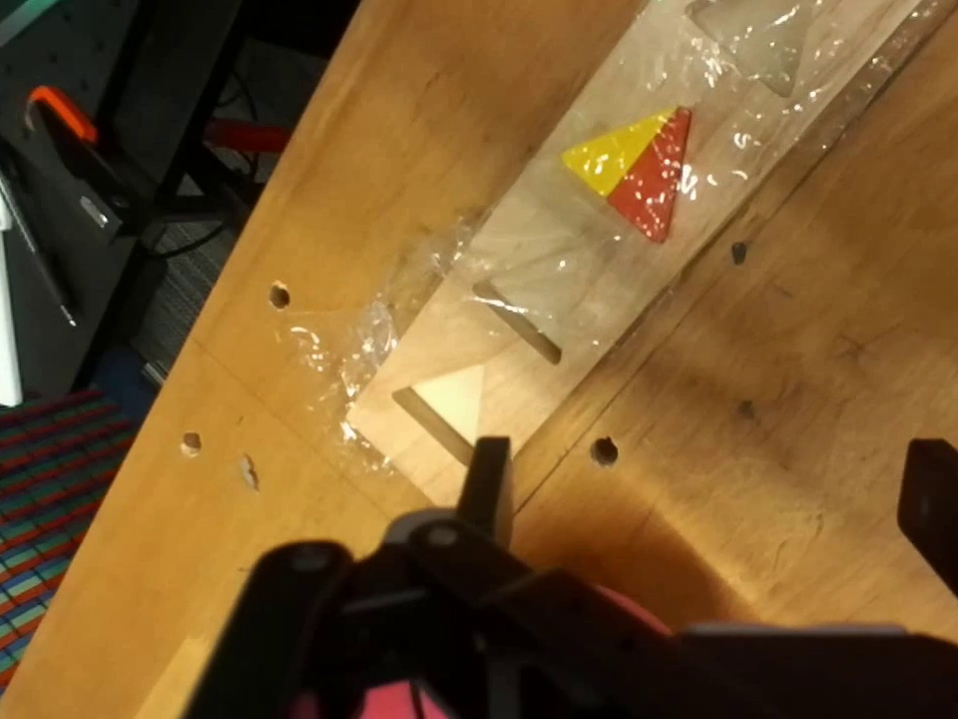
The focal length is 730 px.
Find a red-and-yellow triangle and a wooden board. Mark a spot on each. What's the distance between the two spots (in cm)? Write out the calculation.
Red-and-yellow triangle: at (629, 163), depth ≈ 18.8 cm
Wooden board: at (553, 283), depth ≈ 21.6 cm
Difference across the image ≈ 3.4 cm
Depth difference = 21.6 - 18.8 = 2.8 cm
Distance = sqrt(difference across the image^2 + depth difference^2) = sqrt(3.4^2 + 2.8^2) = 4.4 cm
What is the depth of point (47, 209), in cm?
45.0
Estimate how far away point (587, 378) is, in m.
0.24
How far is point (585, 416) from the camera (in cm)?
24.0
